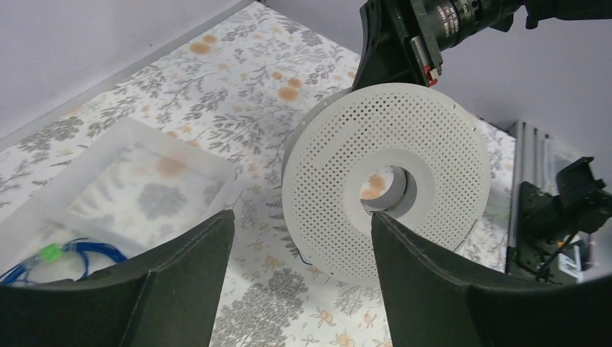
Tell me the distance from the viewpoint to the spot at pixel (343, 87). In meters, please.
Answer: 0.659 m.
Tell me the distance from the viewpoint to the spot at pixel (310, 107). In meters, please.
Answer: 0.599 m.
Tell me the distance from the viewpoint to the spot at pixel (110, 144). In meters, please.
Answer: 0.423 m.
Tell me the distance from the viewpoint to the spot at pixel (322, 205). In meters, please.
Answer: 0.280 m.
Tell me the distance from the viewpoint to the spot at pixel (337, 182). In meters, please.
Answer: 0.276 m.
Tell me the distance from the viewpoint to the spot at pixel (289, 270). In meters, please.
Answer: 0.409 m.
